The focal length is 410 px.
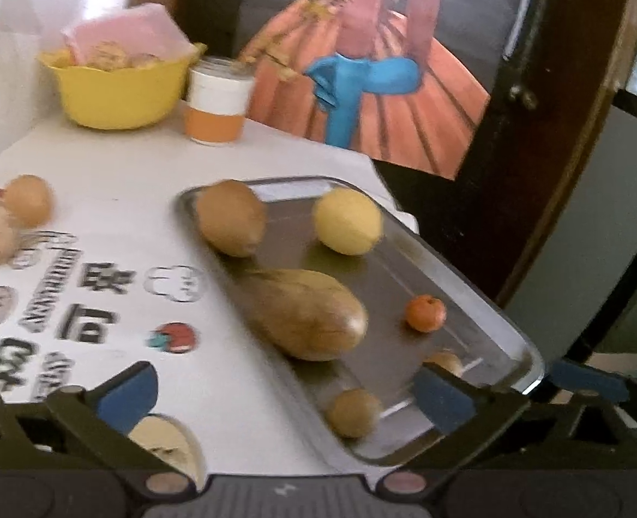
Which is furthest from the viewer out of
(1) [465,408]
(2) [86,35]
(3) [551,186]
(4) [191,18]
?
(3) [551,186]

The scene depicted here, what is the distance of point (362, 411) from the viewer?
203 millimetres

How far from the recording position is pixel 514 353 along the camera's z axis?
0.293 metres

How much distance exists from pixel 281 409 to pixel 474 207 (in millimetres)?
964

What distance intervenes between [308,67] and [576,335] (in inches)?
30.87

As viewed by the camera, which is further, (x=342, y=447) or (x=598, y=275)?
(x=598, y=275)

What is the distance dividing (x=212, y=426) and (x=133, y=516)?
0.157 m

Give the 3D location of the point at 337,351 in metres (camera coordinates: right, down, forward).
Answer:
(0.011, 0.054, 0.233)

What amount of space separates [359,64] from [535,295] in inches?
25.28

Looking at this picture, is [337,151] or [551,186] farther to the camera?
[551,186]

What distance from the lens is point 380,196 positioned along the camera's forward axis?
0.515 meters

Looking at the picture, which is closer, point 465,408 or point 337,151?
point 465,408

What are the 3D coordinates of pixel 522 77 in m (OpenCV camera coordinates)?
(0.516, -0.450, 0.848)

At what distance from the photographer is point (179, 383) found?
0.680 feet

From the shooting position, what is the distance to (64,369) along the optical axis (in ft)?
0.609

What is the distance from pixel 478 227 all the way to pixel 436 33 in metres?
0.527

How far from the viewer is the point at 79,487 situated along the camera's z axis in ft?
0.160

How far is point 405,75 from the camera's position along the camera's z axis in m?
0.824

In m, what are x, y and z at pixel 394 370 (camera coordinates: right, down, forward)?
(0.052, 0.074, 0.262)

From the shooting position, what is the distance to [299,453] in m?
0.194

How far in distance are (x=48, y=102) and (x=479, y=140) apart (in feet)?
3.041

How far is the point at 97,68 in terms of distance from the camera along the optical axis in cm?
37.0

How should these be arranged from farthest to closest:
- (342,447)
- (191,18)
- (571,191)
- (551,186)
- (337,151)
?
(551,186), (571,191), (191,18), (337,151), (342,447)
